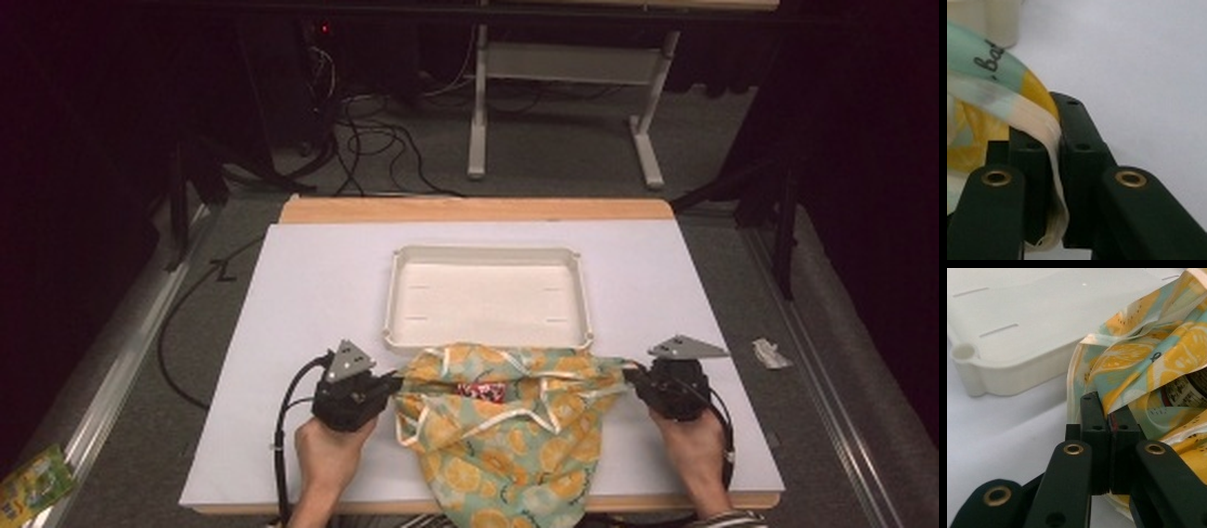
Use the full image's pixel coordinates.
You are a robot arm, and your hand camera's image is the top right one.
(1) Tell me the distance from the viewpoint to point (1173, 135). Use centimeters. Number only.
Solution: 15.9
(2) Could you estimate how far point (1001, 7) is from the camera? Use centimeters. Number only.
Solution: 14.0
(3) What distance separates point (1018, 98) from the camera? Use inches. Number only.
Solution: 3.5
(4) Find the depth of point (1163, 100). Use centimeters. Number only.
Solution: 16.6
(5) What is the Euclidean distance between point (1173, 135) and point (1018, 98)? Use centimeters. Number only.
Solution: 8.9
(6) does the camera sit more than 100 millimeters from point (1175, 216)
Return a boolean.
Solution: false
